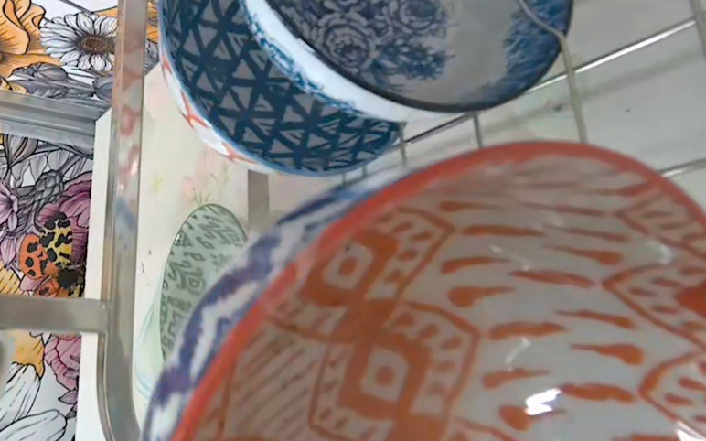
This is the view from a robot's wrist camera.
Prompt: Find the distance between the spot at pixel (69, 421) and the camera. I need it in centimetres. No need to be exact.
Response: It's roughly 72 cm from the lens.

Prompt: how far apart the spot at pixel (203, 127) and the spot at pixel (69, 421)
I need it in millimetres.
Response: Best guess: 631 mm.

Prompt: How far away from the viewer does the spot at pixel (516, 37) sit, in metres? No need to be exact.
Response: Depth: 0.24 m.

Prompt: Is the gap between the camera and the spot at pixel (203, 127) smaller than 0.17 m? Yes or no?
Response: No

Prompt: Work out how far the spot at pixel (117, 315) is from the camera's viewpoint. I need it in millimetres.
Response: I'd say 250 mm.

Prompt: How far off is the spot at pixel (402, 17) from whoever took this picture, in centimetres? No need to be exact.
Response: Around 25 cm.

